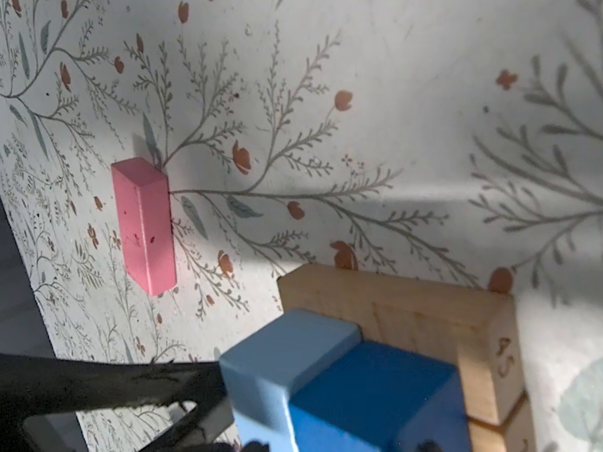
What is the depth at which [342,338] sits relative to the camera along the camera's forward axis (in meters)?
0.128

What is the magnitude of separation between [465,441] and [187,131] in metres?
0.151

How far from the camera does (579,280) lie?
96 millimetres

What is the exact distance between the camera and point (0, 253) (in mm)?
629

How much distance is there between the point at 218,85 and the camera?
0.175 metres

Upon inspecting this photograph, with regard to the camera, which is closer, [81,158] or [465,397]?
[465,397]

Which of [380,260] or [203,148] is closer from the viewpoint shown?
[380,260]

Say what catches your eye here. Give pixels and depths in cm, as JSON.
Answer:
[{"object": "dark blue cube", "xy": [370, 414], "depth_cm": 10.3}]

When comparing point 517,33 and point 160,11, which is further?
point 160,11

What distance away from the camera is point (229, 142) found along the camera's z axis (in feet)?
0.593

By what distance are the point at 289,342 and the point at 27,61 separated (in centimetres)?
30.8

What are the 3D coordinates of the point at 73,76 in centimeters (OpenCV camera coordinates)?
(-13.0, -8.2, 28.2)

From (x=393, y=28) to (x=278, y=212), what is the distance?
7.8 cm

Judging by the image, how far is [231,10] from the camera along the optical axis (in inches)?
6.14

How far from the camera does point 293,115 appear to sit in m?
0.149

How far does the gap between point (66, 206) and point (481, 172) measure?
345 mm

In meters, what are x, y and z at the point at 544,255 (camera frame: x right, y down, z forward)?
(0.054, 0.006, 0.101)

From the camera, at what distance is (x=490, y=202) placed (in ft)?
0.350
